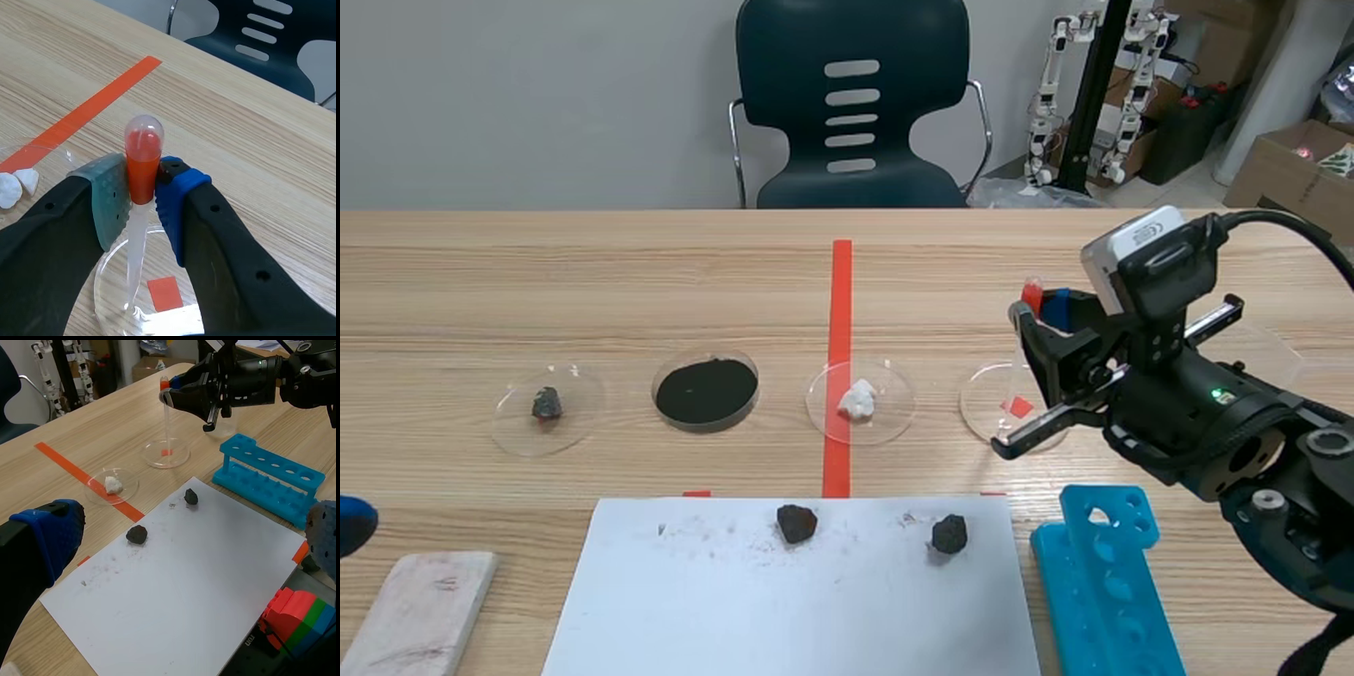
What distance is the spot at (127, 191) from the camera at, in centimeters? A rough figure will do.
Its depth is about 11 cm.
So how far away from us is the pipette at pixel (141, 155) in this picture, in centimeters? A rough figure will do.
10 cm from the camera.
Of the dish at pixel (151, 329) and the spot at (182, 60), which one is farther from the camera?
The spot at (182, 60) lies farther out.
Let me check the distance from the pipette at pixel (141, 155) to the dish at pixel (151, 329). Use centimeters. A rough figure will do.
I'd say 15 cm.
